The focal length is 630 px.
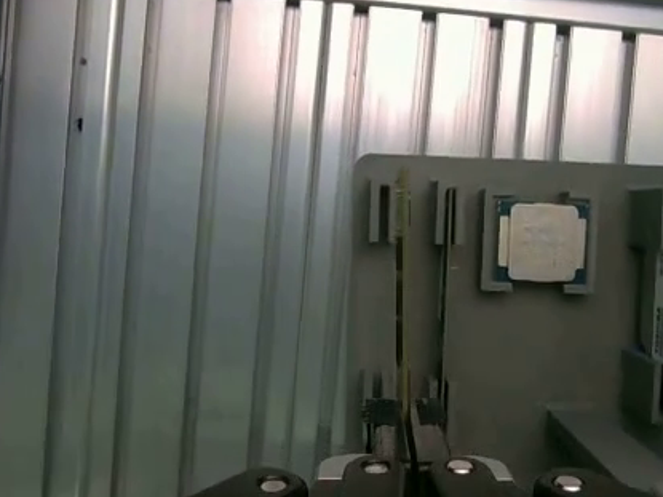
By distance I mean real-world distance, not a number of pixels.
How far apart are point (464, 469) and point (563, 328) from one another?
271mm

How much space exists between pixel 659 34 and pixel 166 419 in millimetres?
369

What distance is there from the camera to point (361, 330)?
363 mm

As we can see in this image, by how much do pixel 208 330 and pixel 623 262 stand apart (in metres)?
0.245

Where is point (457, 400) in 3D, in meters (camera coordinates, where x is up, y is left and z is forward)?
(-0.087, -0.073, 0.362)

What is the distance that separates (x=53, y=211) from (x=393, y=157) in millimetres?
199

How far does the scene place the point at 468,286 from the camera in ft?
1.178

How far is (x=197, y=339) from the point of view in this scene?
0.372m

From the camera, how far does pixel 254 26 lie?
14.32 inches

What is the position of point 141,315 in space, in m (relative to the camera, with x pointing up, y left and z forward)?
(-0.039, 0.110, 0.373)

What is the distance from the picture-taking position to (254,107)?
0.366 m

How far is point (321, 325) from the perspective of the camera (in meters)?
0.370

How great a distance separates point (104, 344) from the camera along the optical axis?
1.229ft

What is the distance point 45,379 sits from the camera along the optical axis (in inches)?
14.82

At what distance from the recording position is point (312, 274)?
369mm

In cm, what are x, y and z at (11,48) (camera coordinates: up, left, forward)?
(11.6, 18.6, 37.1)

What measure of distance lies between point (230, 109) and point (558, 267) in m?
0.207

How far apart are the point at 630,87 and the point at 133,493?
0.378m
